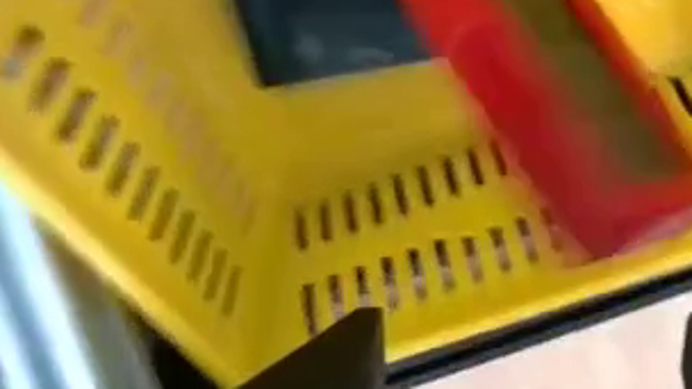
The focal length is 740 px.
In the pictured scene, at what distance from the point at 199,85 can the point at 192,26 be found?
0.048 feet

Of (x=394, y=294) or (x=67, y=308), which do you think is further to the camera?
(x=394, y=294)

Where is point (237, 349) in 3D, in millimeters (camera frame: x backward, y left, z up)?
(-173, 24, -35)

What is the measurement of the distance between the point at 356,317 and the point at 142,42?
9.2cm

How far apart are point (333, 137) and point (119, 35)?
0.194ft

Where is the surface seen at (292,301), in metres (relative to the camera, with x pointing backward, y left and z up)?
(-0.187, 0.013, -0.027)

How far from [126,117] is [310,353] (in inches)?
3.36

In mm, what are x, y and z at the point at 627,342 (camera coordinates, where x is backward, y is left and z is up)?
(-282, -113, -60)

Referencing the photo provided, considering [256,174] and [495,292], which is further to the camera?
[256,174]

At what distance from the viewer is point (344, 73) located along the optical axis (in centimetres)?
17.1

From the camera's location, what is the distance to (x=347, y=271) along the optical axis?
18.7cm

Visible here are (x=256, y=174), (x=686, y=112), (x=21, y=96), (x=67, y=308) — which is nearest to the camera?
(x=21, y=96)

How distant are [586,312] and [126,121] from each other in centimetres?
17.0

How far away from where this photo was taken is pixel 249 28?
0.544 ft

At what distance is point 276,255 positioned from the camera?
195mm

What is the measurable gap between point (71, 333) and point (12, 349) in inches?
0.49

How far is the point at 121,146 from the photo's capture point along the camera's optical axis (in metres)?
0.15

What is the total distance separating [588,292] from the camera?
164mm

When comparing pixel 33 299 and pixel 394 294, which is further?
pixel 394 294

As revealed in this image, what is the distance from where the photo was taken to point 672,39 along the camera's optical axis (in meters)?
0.18

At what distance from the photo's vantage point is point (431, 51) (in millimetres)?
168

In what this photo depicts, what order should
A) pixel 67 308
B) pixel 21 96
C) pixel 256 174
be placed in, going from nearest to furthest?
1. pixel 21 96
2. pixel 67 308
3. pixel 256 174

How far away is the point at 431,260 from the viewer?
7.08 inches
